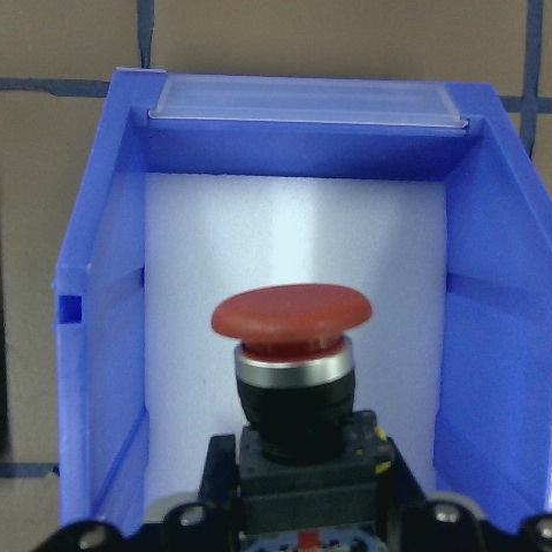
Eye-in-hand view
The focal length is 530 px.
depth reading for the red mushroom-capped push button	14.0 centimetres
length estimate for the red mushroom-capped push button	4.5 centimetres
